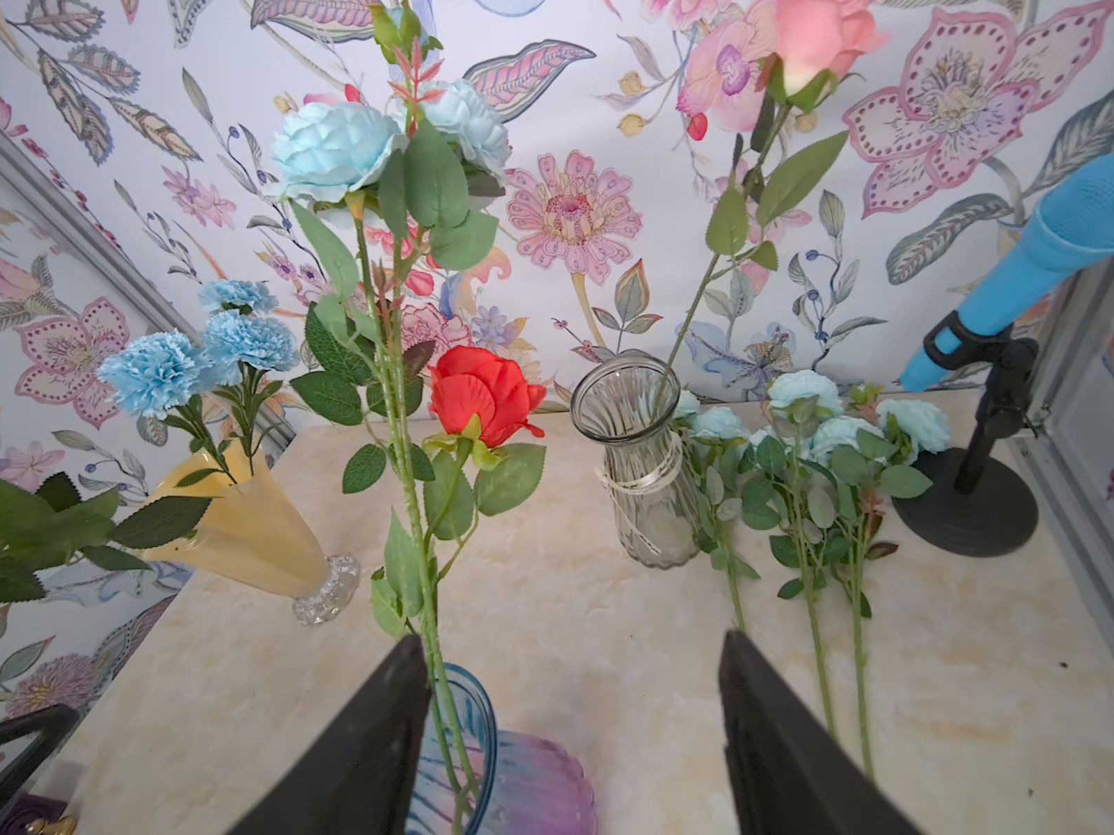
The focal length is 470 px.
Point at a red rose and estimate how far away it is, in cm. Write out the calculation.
Position in the image: (482, 387)
Edge pixels: (432, 394), (541, 401)
Size in the image = sqrt((541 - 432)^2 + (401 - 394)^2) = 109 px
Real size: about 6.9 cm
Depth = focal length * real size / size in the image = 470 * 6.9 / 109 = 29.8 cm
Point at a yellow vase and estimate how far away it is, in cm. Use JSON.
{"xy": [255, 543], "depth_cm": 50.9}
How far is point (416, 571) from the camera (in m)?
0.274
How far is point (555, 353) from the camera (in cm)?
66.2
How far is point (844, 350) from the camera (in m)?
0.566
